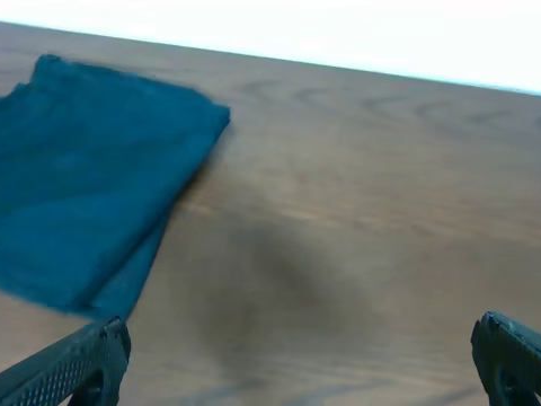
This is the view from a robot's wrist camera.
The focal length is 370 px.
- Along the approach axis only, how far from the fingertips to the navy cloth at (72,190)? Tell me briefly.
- Approx. 10.8 in.
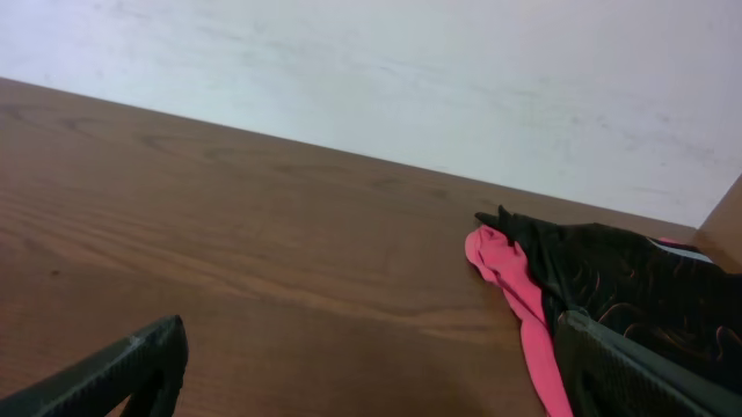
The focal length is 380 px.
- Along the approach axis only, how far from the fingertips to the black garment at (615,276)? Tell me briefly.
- Approx. 9.9 in.
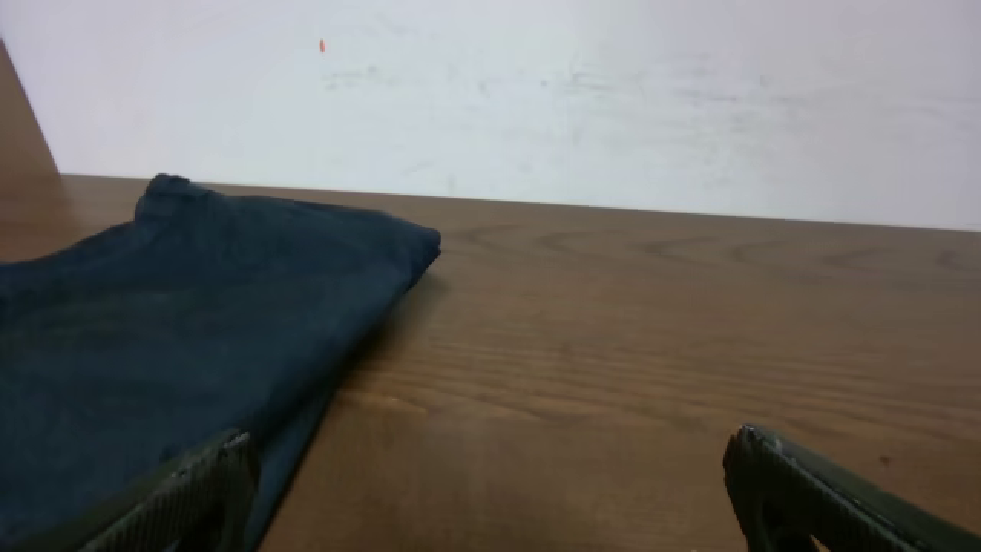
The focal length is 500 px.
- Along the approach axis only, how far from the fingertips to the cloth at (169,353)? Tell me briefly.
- Approx. 5.1 in.
